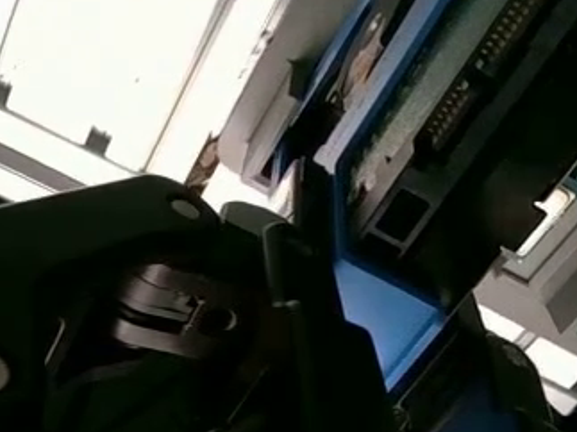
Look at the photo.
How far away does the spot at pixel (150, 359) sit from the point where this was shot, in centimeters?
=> 10.5 centimeters
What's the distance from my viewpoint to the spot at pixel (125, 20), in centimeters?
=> 25.4 centimeters
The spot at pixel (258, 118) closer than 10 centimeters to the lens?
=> no
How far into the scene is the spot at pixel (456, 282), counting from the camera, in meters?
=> 0.128 meters
